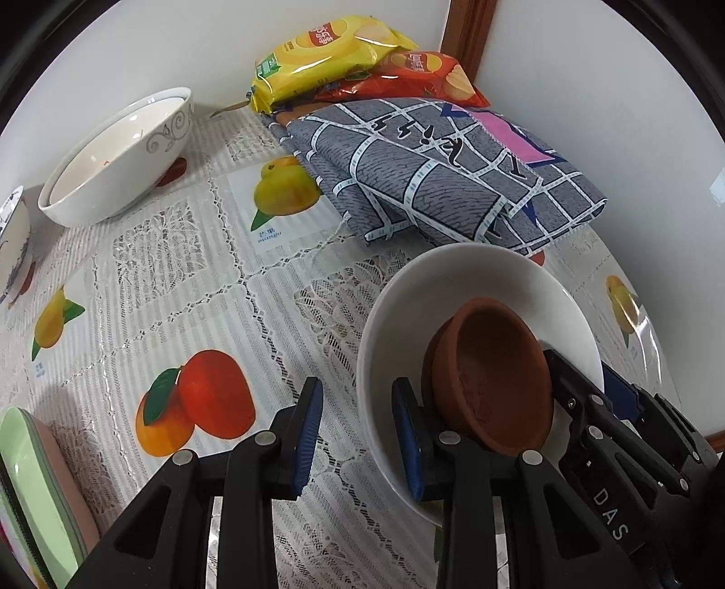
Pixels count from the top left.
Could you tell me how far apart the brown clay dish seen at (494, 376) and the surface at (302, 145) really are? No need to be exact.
roughly 20 cm

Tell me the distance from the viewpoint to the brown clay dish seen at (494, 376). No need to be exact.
roughly 12 cm

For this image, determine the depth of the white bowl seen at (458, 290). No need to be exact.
roughly 12 cm

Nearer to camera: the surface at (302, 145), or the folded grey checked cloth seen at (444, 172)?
the folded grey checked cloth seen at (444, 172)

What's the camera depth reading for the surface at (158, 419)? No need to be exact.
roughly 12 cm

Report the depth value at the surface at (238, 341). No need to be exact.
roughly 15 cm

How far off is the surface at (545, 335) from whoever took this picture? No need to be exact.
roughly 12 cm

